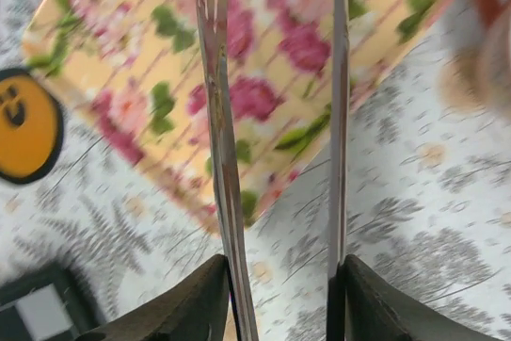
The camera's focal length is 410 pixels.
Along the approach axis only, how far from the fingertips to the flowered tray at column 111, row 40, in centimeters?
19.6 centimeters
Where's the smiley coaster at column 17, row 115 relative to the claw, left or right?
left
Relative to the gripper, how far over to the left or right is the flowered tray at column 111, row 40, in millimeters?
123 millimeters to the left
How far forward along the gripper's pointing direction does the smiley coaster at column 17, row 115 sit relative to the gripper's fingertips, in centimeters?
17.4 centimeters
